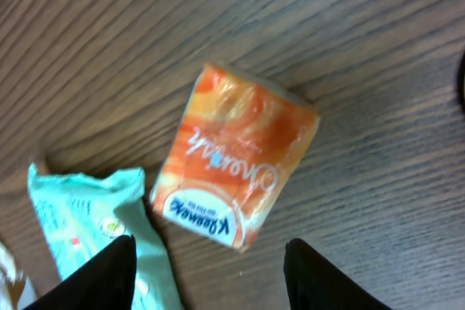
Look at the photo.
Query: Starting at the teal pack in the picture, which direction, right or left, leads horizontally to the orange packet at (x=247, y=128)?
Result: Right.
Query: If this image is rotated 90 degrees clockwise, would the teal pack end up below or above the gripper?
Result: Above.
